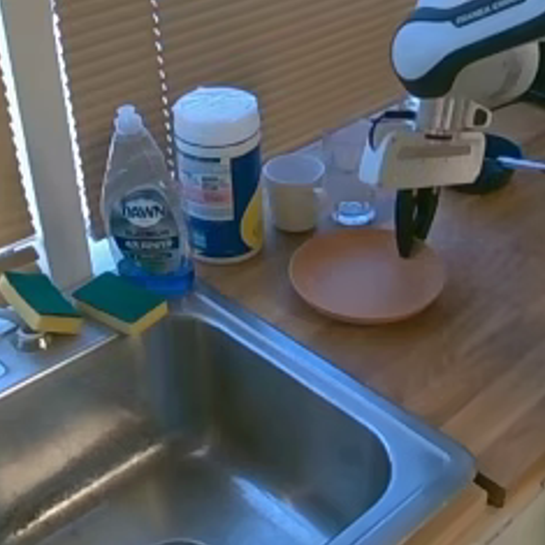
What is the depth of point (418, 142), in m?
1.15
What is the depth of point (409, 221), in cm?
118.5
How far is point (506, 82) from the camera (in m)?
1.04
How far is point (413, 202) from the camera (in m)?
1.18
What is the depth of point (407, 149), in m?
1.14
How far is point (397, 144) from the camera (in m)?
1.12
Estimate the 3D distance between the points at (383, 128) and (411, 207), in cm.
12.1
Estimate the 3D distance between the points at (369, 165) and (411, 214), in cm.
10.5
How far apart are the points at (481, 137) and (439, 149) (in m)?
0.07
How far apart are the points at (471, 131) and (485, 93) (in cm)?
14.2
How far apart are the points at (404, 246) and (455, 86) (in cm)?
26.5
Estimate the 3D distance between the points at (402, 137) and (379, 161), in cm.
4.2
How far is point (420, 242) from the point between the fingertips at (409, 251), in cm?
2.0
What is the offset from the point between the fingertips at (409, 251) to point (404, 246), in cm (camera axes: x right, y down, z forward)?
-0.8, -0.7, -1.9
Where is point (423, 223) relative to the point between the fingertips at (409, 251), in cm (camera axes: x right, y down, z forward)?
1.7, -3.7, -1.2
